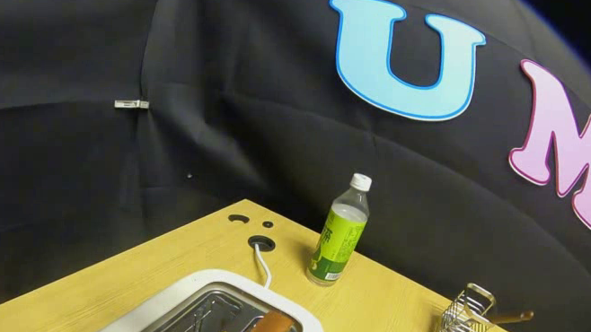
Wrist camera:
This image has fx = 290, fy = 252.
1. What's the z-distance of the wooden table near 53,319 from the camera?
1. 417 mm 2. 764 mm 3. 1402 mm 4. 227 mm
4
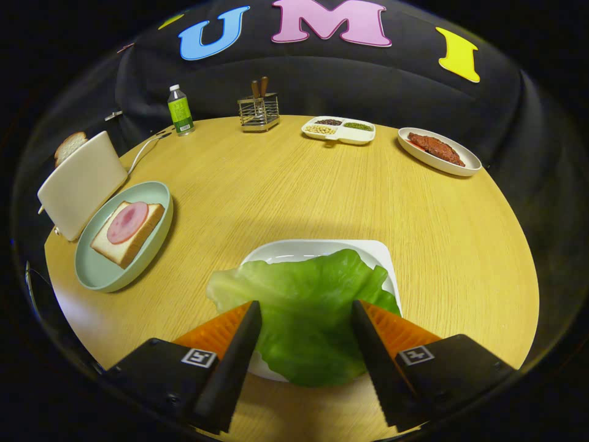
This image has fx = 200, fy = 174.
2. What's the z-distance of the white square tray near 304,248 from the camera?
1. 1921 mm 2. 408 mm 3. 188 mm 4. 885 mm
3
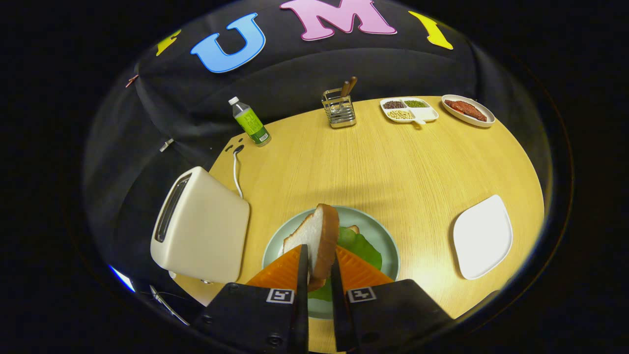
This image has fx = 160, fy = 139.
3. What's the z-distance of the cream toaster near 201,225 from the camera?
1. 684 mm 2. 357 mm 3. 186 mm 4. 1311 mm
3
